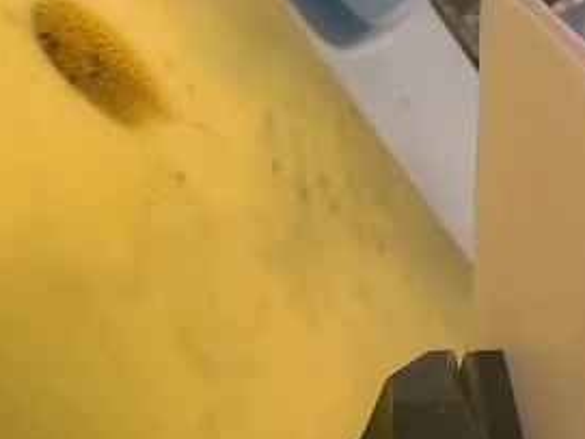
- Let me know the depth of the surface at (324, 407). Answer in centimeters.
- ~22.7 cm.
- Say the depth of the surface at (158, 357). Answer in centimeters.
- ~19.2 cm.
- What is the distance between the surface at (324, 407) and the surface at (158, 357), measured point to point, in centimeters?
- ~5.6 cm.
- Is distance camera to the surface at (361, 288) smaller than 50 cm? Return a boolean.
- True
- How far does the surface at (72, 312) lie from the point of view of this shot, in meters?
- ~0.181 m.
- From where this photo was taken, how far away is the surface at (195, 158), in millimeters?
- ~246 mm.
